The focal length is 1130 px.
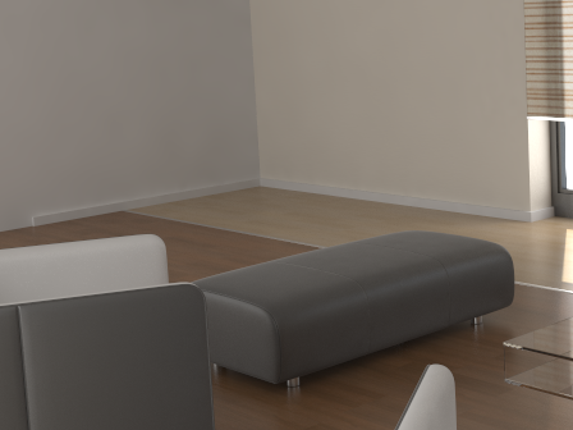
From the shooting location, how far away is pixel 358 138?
7.97m

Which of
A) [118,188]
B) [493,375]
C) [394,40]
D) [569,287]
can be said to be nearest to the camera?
[493,375]

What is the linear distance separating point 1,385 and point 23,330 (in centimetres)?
14

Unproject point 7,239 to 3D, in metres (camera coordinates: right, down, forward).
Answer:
(-1.73, 0.15, 7.35)

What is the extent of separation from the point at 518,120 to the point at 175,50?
2.76 m

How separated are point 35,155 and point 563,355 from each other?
5.13m

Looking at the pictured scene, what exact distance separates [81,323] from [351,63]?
17.2ft

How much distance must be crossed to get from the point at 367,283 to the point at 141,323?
4.76 feet

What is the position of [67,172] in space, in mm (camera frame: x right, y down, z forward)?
(-1475, -296, 7897)

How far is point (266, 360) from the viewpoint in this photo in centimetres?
404

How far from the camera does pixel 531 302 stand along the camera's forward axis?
5.03 m

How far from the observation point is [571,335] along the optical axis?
3.50 m

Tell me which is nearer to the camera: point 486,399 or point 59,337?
point 59,337

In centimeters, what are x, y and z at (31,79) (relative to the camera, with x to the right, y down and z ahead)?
(-167, -89, 766)

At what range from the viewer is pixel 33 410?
2945 mm

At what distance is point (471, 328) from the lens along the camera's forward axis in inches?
185

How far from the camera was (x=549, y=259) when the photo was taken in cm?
584

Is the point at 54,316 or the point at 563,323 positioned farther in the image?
the point at 563,323

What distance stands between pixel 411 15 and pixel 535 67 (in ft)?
3.60

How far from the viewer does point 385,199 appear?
7817 millimetres

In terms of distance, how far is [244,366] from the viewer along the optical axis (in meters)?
4.15

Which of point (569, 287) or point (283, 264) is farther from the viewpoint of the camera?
point (569, 287)

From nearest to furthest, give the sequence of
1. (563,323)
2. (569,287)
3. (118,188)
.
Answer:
1. (563,323)
2. (569,287)
3. (118,188)
